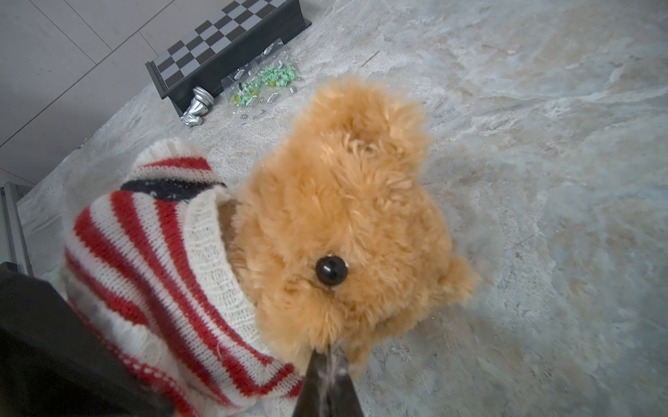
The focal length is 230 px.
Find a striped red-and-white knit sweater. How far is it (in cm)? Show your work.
Pixel: (154, 290)
Edges: (93, 329), (233, 275)
Span in pixels = sqrt((233 - 93)^2 + (329 - 275)^2) = 150 px
Physical span: about 6.5 cm
Depth = focal length * physical span / span in pixels = 230 * 6.5 / 150 = 10.0 cm
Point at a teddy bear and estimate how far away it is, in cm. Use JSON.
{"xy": [214, 284], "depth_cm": 10.3}
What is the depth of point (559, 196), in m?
0.179
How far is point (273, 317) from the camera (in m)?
0.096
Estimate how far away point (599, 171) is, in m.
0.179
